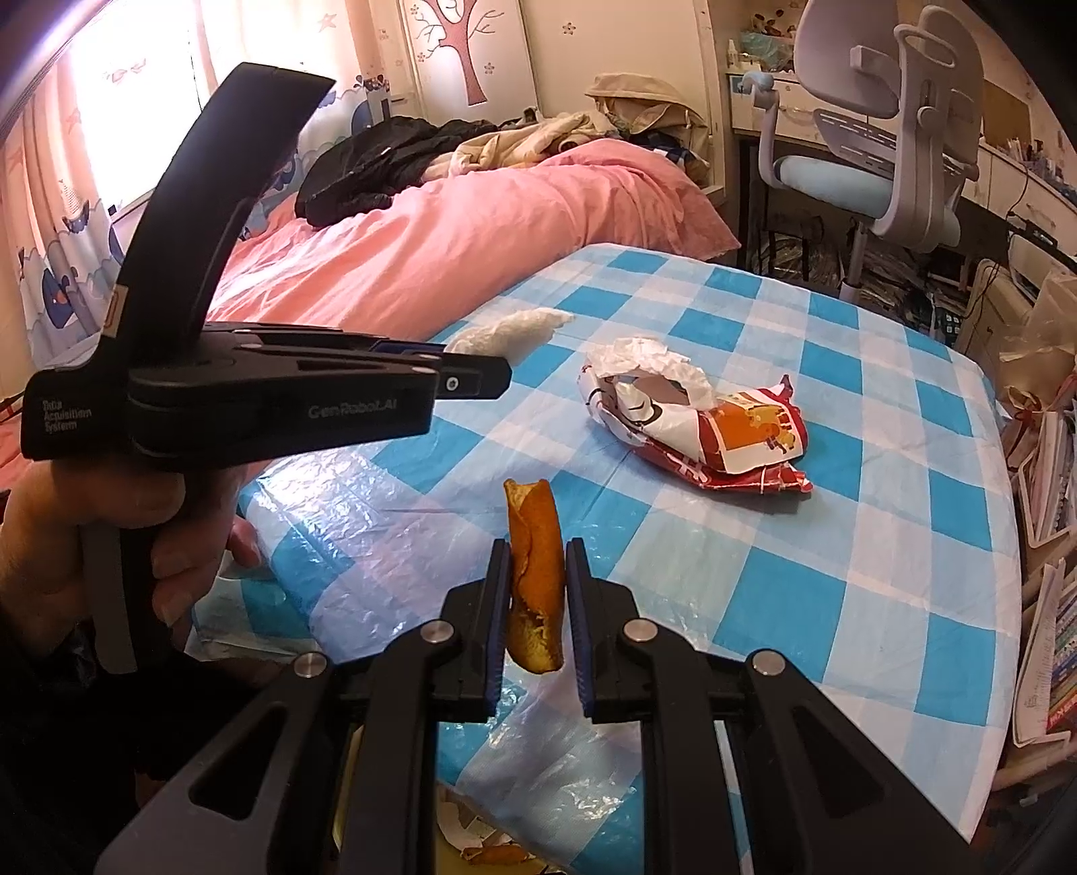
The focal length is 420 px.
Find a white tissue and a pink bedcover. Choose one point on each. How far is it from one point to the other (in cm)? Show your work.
White tissue: pixel (522, 332), depth ~ 16.7 cm
Pink bedcover: pixel (409, 268), depth ~ 38.4 cm
Difference across the image ~ 18.9 cm
Depth difference = 38.4 - 16.7 = 21.7 cm
Distance = sqrt(difference across the image**2 + depth difference**2) = sqrt(18.9**2 + 21.7**2) = 28.8 cm
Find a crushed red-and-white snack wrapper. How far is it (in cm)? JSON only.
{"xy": [659, 405], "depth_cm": 21.4}
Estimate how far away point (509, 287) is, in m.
0.414
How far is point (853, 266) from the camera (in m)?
0.626
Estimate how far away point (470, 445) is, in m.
0.254
